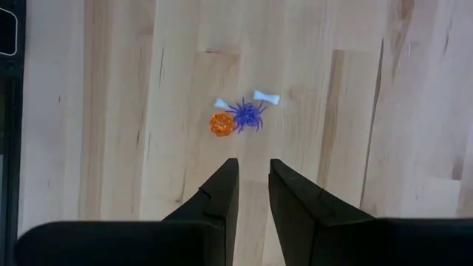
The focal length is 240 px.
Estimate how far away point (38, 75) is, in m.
0.251
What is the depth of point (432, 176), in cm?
22.3
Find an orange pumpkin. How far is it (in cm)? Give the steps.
Location: (219, 124)
Edges: (210, 124), (234, 124)
Size in pixels = 234 − 210 = 24 px
Real size ≈ 2.4 cm
Distance from the camera = focal length × real size / size in pixels = 240 × 2.4 / 24 = 24.0 cm
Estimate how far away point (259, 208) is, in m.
0.240
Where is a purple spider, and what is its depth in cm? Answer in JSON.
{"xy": [246, 114], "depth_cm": 23.4}
